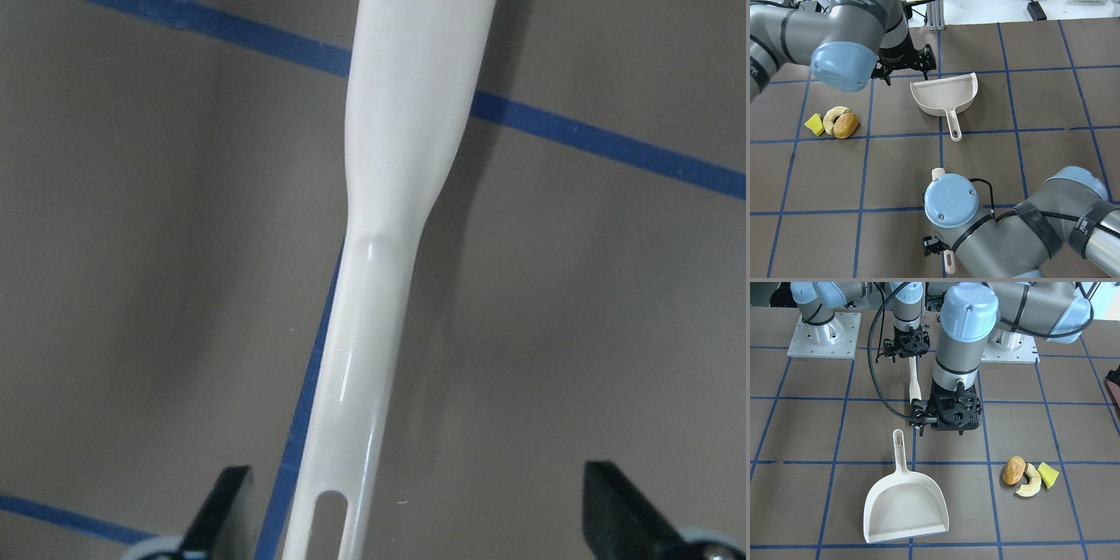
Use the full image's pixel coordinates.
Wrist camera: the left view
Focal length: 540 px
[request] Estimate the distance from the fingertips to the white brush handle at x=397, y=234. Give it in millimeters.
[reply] 74 mm.
